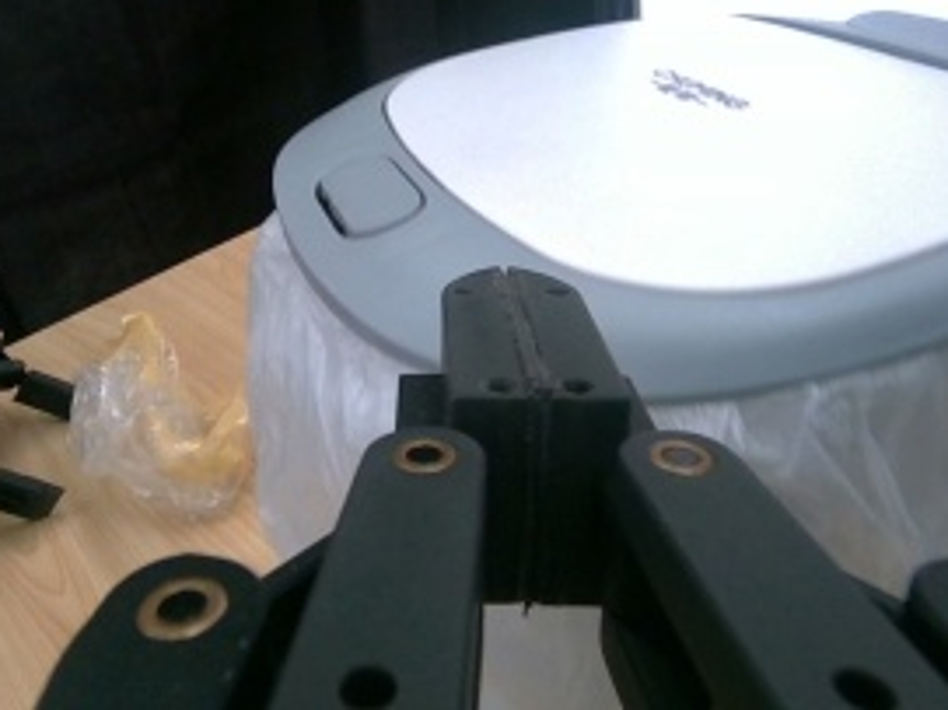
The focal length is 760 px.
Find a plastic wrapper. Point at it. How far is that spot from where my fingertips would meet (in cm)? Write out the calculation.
Where the fingertips would meet: pixel (499, 348), depth: about 11.2 cm
Plastic wrapper: pixel (148, 438), depth: about 40.4 cm
Forward = object depth - fingertip depth = 40.4 - 11.2 = 29.2 cm
Right of the fingertips: about -16.3 cm
Down from the fingertips: about 7.0 cm
Distance = sqrt(forward^2 + right^2 + down^2) = sqrt(29.2^2 + (-16.3)^2 + 7.0^2) = 34.2 cm
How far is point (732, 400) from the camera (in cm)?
12.4
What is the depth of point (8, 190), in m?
1.236
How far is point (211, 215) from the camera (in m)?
1.508
